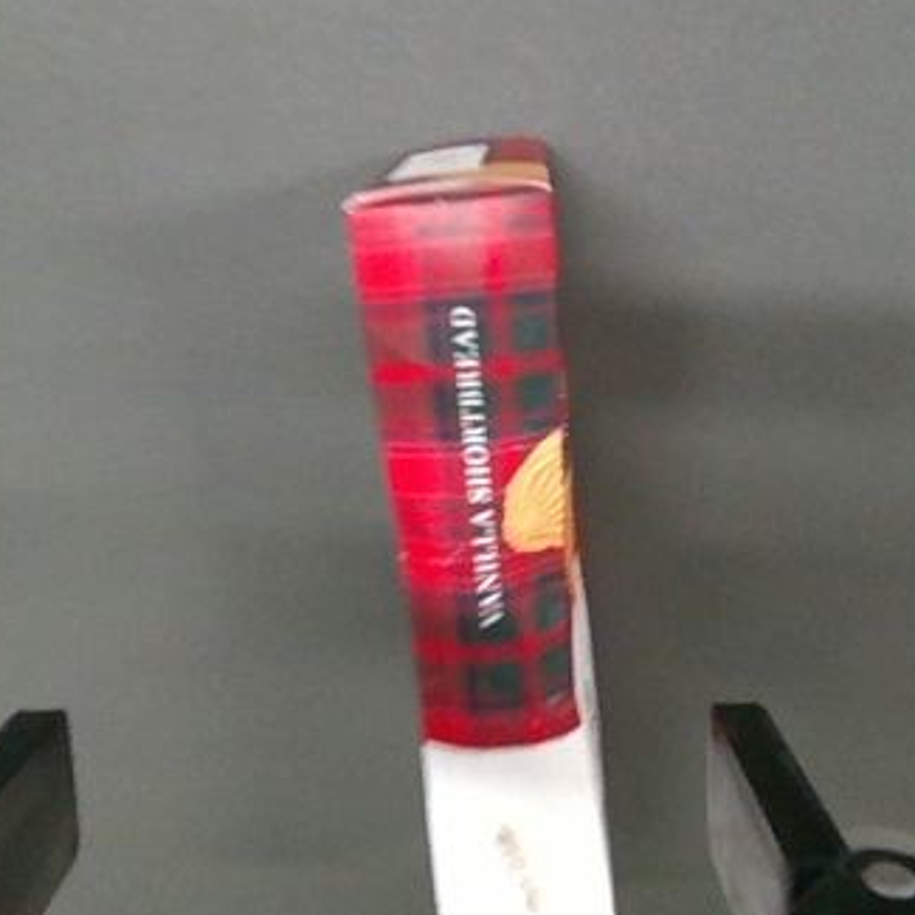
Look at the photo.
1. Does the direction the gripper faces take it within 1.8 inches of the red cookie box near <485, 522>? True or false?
True.
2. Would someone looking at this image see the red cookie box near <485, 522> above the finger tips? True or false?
True.
